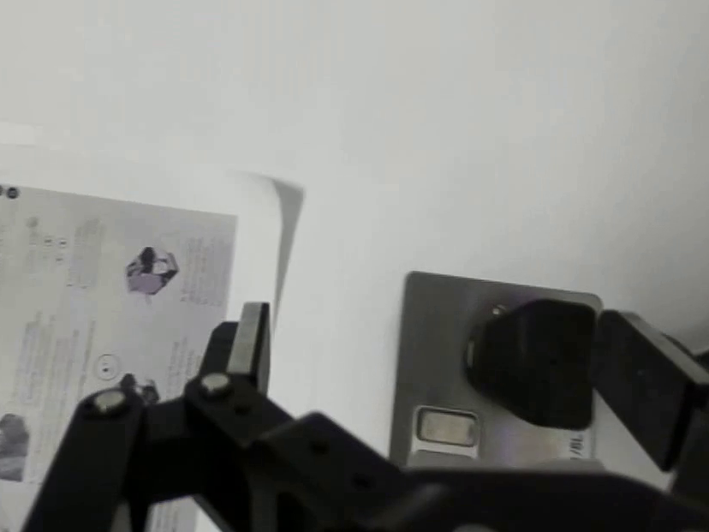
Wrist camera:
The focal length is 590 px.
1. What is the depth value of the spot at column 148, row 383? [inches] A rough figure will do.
Depth: 10 in.
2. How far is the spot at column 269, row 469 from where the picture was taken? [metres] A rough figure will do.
I'd say 0.09 m.
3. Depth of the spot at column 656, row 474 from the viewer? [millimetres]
I'd say 264 mm.
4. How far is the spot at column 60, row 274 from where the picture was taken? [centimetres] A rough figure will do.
Looks like 25 cm.
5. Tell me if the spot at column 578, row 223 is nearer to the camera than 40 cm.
Yes.
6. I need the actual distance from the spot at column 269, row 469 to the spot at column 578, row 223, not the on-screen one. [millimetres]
Around 224 mm.
